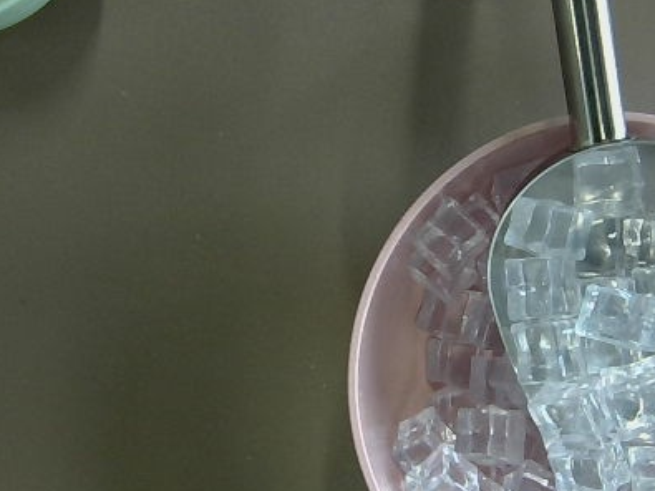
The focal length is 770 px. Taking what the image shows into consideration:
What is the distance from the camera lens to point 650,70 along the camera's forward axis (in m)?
0.39

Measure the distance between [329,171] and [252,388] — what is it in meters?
0.11

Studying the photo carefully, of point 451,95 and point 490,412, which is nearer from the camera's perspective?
point 490,412

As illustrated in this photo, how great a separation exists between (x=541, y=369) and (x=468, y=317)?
6.0cm

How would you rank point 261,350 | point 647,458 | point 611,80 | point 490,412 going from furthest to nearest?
point 261,350
point 490,412
point 647,458
point 611,80

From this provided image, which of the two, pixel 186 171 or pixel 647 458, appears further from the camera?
pixel 186 171

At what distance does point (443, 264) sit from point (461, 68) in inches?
4.57

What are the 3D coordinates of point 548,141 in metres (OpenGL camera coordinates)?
(0.083, 0.039, -0.286)

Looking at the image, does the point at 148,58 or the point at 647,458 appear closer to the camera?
the point at 647,458

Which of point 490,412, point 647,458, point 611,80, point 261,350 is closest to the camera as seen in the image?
point 611,80

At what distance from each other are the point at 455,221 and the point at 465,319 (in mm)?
55

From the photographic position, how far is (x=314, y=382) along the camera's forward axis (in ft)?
1.22

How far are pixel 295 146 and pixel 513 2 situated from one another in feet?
0.44

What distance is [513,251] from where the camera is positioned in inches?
11.31

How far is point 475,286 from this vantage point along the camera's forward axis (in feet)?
1.07

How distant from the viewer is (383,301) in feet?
0.98

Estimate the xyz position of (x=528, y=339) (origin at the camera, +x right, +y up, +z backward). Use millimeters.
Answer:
(76, -36, -288)

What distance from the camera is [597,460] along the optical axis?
11.17 inches

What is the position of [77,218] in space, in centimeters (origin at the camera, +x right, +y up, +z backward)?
(-12.0, 1.3, -37.6)

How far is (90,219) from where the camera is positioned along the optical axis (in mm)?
376

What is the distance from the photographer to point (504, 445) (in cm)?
31.5

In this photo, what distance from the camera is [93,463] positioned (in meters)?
0.37
